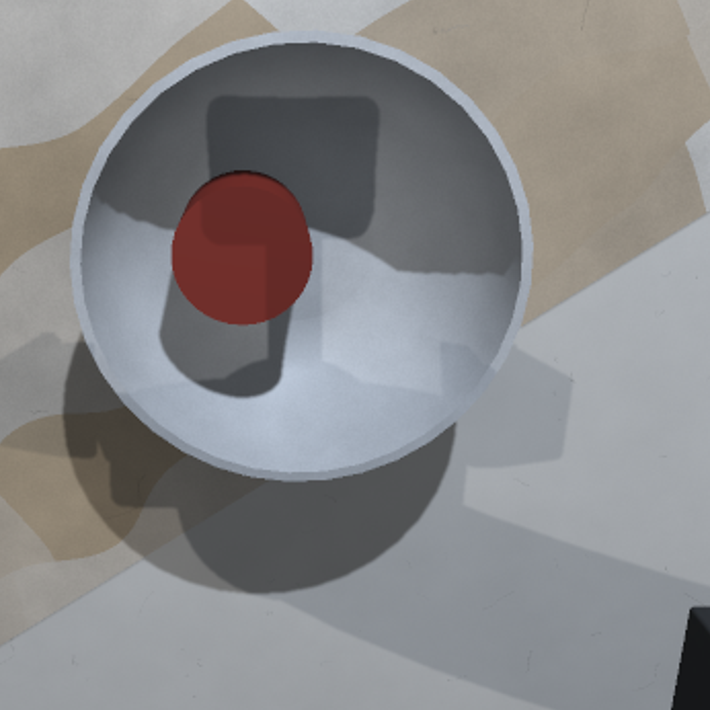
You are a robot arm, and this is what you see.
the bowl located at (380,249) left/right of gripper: Right.
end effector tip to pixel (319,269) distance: 7.9 inches.
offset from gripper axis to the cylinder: 0.2 inches to the left, 0.7 inches up.
